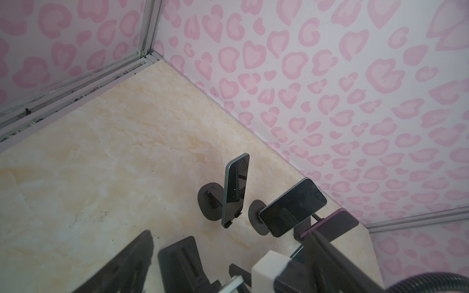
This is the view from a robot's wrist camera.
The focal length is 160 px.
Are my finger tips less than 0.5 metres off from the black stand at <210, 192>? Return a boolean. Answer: true
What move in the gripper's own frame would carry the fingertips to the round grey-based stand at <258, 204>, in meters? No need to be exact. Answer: 0.09 right, 0.26 down, 0.29 forward
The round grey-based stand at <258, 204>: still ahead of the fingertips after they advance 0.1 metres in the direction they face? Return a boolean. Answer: true
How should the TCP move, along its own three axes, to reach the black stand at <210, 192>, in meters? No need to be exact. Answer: 0.04 left, 0.18 down, 0.24 forward
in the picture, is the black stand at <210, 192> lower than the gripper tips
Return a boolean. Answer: false
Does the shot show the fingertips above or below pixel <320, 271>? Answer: above
